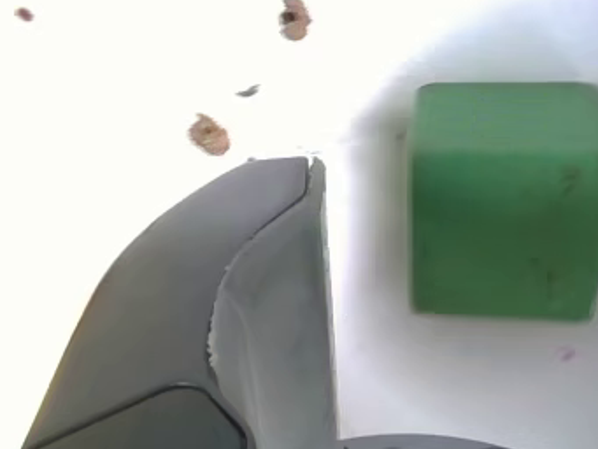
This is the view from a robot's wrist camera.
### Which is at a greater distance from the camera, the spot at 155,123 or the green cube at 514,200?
spot at 155,123

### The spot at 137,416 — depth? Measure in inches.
2.8

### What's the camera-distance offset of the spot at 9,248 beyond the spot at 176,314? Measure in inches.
5.3

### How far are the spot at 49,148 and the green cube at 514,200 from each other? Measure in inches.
5.2

